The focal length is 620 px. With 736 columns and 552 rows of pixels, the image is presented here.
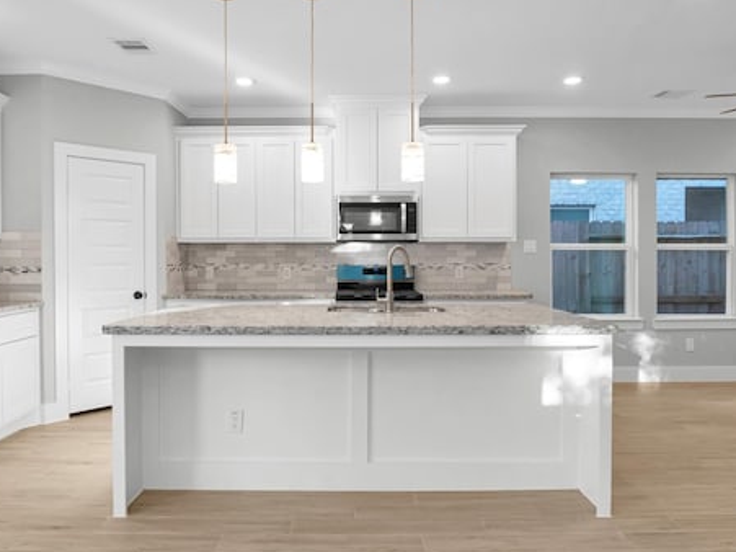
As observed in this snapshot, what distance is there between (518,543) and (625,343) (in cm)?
384

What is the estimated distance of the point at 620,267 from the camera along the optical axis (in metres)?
6.06

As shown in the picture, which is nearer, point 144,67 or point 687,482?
point 687,482

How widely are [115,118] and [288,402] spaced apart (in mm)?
2976

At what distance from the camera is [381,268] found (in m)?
5.62

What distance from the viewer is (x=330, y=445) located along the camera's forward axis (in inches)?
117

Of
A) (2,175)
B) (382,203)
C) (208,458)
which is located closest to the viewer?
(208,458)

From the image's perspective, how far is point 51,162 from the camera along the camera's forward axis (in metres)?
4.33

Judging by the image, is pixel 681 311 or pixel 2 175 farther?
pixel 681 311

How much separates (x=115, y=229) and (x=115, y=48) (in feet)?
4.37

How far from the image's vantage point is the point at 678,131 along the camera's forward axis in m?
5.90

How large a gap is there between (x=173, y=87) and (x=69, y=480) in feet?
10.2

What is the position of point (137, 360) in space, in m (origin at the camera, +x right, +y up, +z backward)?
(-1.06, -0.39, -2.84)

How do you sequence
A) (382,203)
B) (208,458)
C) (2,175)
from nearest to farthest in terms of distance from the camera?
(208,458) < (2,175) < (382,203)

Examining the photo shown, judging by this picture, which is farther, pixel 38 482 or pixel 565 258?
pixel 565 258

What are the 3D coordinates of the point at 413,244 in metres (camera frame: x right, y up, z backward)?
(0.41, 0.29, -5.69)

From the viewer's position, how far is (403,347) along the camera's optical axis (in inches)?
105

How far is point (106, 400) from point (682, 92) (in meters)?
5.24

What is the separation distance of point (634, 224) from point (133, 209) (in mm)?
4483

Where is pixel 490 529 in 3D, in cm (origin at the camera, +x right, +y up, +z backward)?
(51, -106, -262)

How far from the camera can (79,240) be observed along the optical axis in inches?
176

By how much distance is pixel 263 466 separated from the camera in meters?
2.98

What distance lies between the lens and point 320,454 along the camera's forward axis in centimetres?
298
